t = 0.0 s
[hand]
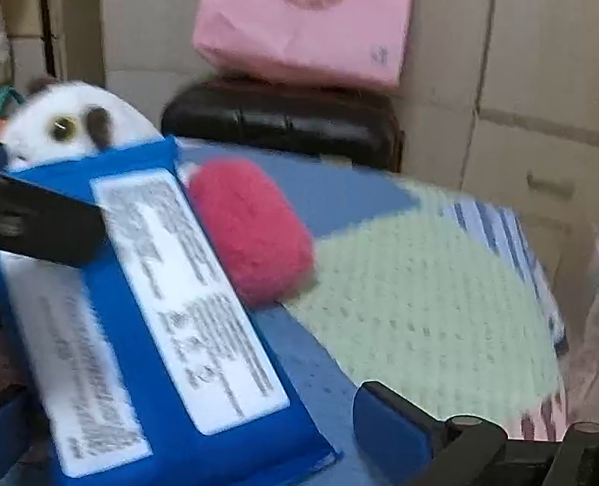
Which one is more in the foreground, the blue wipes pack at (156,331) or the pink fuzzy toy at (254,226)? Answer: the blue wipes pack
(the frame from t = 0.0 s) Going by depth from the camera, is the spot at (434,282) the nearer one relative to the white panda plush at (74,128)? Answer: nope
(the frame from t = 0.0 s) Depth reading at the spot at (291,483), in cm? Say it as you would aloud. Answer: fifteen centimetres
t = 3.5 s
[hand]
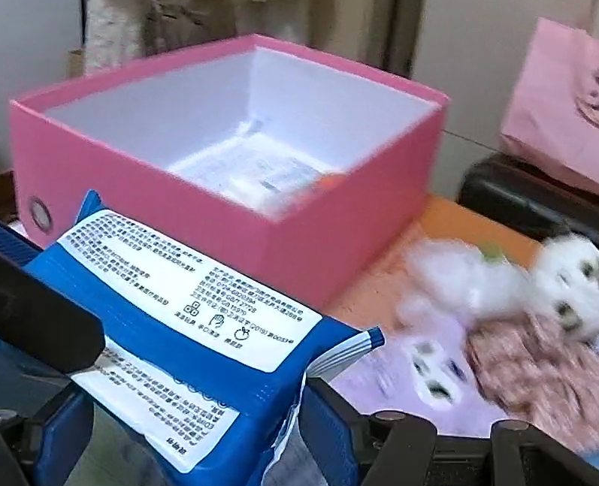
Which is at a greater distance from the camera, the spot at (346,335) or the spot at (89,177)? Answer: the spot at (89,177)
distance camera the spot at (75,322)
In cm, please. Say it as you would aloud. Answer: thirteen centimetres
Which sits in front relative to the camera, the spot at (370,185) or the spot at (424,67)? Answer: the spot at (370,185)
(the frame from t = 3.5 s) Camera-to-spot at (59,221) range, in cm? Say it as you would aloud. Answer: thirty-three centimetres
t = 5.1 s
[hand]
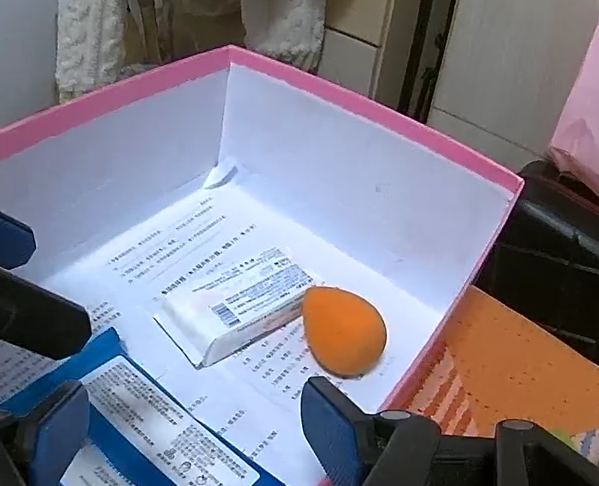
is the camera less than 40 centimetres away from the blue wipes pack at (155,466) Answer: yep
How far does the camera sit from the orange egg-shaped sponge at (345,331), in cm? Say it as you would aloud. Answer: twenty-nine centimetres
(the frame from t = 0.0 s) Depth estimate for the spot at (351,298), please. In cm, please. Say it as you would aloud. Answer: twenty-three centimetres
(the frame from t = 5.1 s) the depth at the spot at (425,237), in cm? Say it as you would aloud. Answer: thirty-four centimetres
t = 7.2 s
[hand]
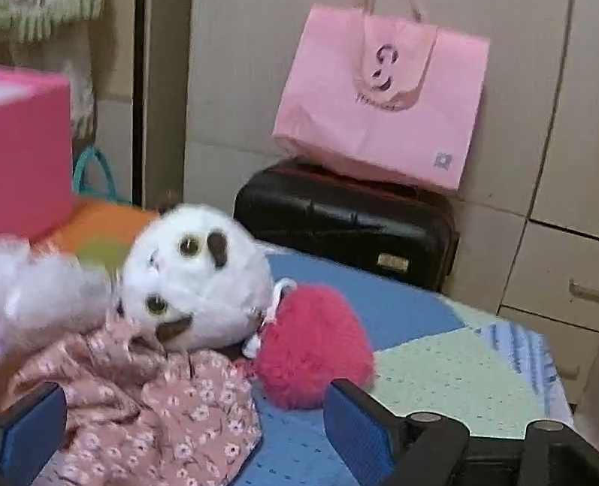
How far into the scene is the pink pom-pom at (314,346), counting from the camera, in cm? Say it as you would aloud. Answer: twenty-six centimetres
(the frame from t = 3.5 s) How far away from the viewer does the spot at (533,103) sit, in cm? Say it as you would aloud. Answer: ninety-five centimetres
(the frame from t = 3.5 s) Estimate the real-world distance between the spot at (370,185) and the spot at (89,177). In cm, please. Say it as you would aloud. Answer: seventeen centimetres
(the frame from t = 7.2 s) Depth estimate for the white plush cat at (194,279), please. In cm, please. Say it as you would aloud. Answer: twenty-six centimetres
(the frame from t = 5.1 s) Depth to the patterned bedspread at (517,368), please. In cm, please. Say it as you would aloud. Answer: thirty-four centimetres
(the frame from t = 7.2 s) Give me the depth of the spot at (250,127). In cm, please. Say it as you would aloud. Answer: one hundred nine centimetres
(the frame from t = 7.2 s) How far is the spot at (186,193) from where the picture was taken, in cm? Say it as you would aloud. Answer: one hundred nineteen centimetres
